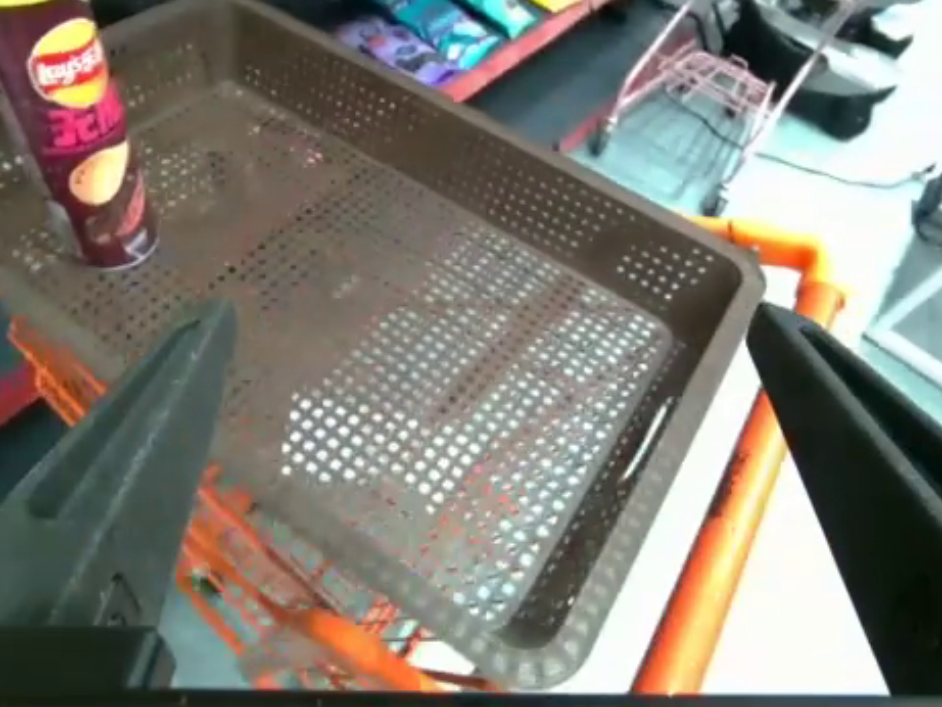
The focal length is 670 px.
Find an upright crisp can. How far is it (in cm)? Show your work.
Pixel: (66, 125)
Opposite edges: (9, 129), (110, 79)
Size in pixels = √((110 - 9)² + (129 - 79)²) = 113 px
Real size ≈ 5.9 cm
Depth = focal length · real size / size in pixels = 670 · 5.9 / 113 = 35.0 cm
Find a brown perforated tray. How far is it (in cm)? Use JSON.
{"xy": [413, 217], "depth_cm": 52.9}
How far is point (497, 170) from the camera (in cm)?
51.1
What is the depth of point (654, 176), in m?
1.631
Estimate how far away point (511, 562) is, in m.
0.388
